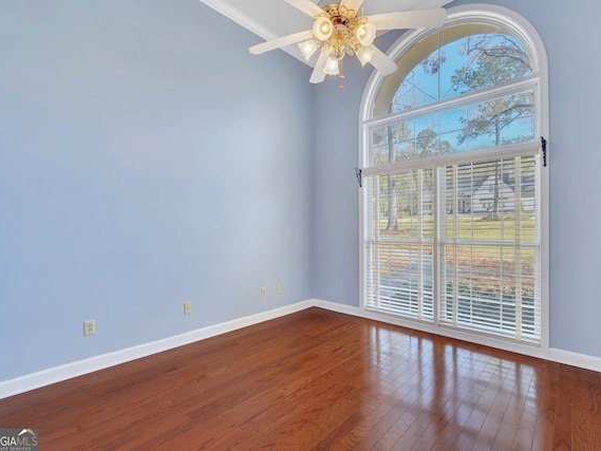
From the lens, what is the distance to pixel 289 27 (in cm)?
356

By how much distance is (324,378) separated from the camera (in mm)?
2347

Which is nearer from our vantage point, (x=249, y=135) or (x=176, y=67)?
(x=176, y=67)

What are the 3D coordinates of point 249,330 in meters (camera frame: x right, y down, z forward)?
(-0.57, 1.18, 3.46)

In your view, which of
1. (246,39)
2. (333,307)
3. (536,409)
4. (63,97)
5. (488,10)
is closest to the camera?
(536,409)

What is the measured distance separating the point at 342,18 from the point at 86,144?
84.6 inches

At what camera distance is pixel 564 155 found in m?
2.48

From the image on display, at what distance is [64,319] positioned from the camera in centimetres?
240

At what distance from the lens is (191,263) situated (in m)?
3.12

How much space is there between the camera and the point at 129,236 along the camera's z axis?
2710mm

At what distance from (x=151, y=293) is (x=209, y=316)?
0.67 m

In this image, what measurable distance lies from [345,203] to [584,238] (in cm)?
239

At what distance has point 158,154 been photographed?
2875 mm

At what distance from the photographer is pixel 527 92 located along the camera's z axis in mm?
2722

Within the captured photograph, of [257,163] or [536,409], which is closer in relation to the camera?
[536,409]

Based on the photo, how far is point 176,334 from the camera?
3.02m

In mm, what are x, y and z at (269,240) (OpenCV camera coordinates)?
(-382, 186, 3861)

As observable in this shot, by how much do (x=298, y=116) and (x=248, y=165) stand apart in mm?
1129

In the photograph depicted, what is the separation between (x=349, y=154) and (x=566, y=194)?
7.52ft

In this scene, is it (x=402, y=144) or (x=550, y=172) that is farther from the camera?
(x=402, y=144)

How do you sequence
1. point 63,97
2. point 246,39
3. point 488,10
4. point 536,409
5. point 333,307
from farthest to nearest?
point 333,307 → point 246,39 → point 488,10 → point 63,97 → point 536,409

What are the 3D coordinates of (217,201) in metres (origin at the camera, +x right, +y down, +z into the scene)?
(-0.89, -0.26, 3.32)

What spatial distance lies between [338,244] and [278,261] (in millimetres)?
846
